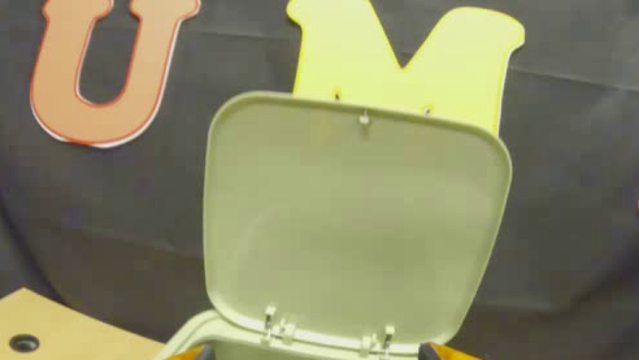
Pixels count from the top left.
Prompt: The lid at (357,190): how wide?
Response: 7.7 inches

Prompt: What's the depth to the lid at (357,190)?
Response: 10.1 inches

